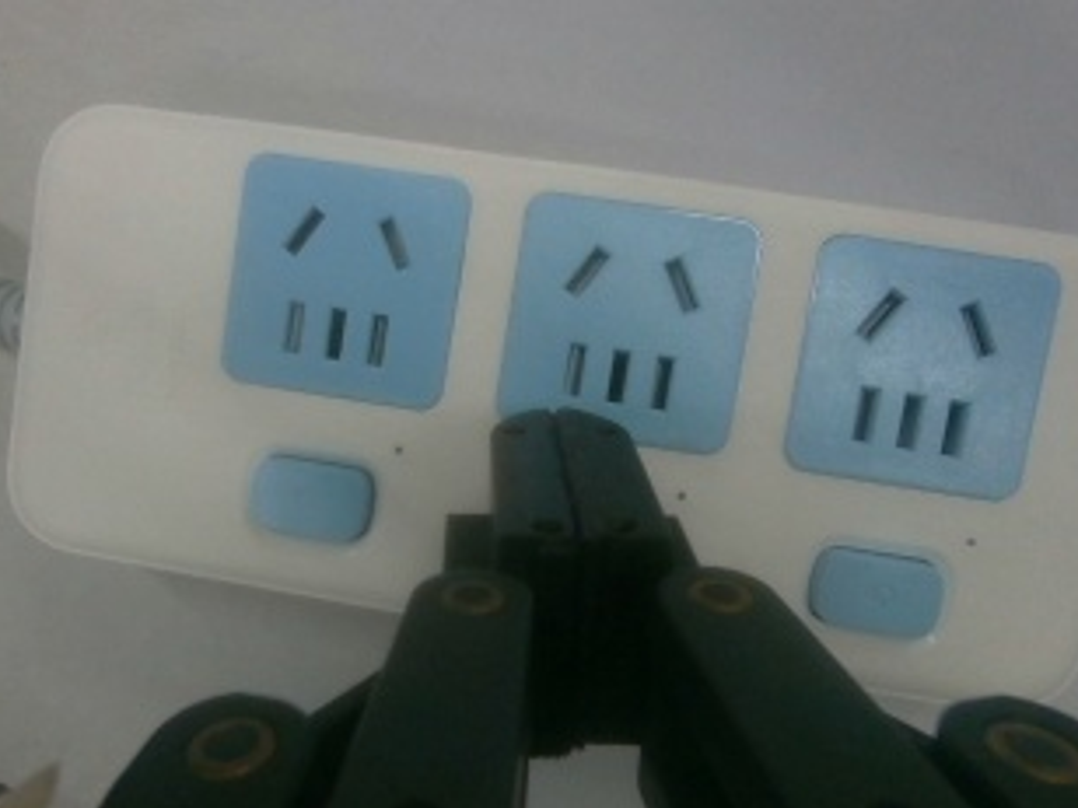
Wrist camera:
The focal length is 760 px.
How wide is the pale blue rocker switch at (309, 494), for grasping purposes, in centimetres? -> 1.2 cm
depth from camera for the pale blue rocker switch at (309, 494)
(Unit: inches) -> 4.5 in
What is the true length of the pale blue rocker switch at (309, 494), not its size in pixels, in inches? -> 0.7 in
